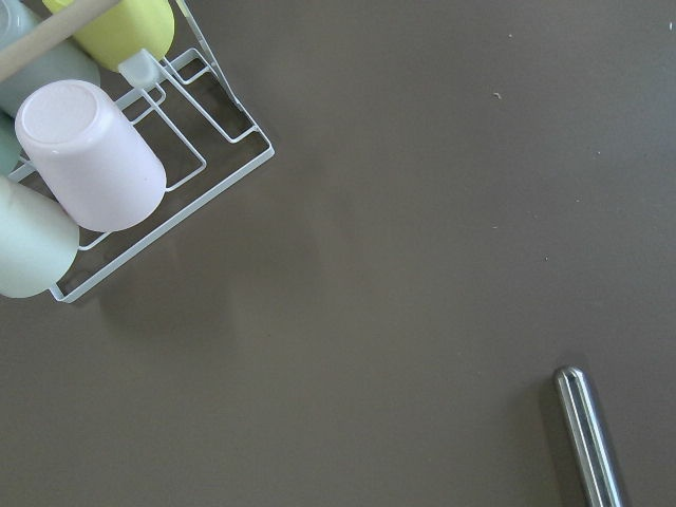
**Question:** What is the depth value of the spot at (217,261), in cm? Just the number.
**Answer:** 43.0

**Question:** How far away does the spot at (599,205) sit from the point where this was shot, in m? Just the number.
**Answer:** 0.419

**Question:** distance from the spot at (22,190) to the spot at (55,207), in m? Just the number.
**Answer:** 0.025

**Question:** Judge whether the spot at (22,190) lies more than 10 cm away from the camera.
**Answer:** yes

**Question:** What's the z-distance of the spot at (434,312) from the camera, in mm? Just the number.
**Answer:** 409

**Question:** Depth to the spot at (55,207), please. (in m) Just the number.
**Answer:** 0.345

